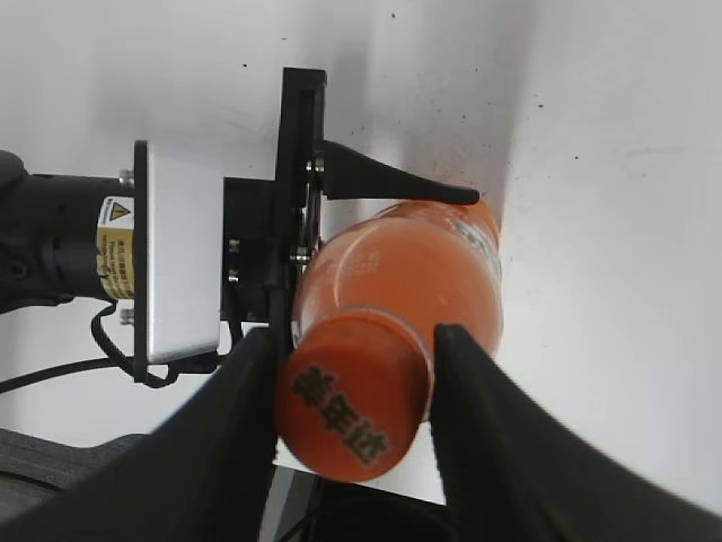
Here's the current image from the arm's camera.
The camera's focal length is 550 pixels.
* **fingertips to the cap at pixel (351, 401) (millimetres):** 20
